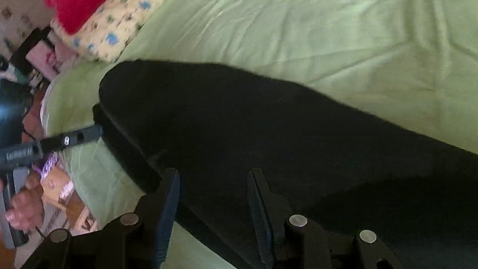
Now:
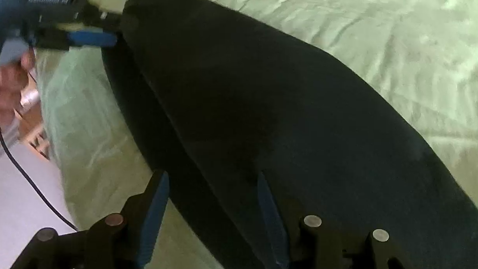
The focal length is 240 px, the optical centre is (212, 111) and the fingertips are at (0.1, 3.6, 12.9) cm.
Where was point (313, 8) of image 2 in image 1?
[225, 26]
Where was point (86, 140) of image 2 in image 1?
[103, 187]
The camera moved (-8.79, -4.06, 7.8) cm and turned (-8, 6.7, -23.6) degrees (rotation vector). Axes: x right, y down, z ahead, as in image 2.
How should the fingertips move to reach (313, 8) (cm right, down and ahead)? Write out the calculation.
In image 1: (225, 26)
Lens distortion: too large to triangulate
Depth by eye ≈ 26.7 cm
Right of the camera ≈ 12.8 cm
Down from the camera ≈ -13.2 cm
Offset = (right, down, depth) − fingertips = (12.8, -13.2, 26.7) − (0.1, 3.6, 12.9) = (12.7, -16.8, 13.8) cm
Is that point where the fingertips would close? no
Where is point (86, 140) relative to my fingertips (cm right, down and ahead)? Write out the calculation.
In image 1: (103, 187)
Lens distortion: noticeable, but triangulation still works here
Corrected for the turn = (103, 187) rotated by (8, -6.7, 23.6) degrees = (54, 99)
Shift in y = 99 − 140 = -41 px
Pixels from centre = 99 − 111 = -12 px
Depth = (focal length × move down − pixels from centre × move ahead) / shift = (240 × (-4.06) − (-12) × 7.8) / (-41) = (-974.4 − (-93.6)) / (-41) = -880.8 / (-41) = 21.5 cm
Right of the camera ≈ -12.6 cm
Down from the camera ≈ 2.9 cm
Offset = (right, down, depth) − fingertips = (-12.6, 2.9, 21.5) − (0.1, 3.6, 12.9) = (-12.7, -0.7, 8.6) cm
Is that point where the fingertips would close? no
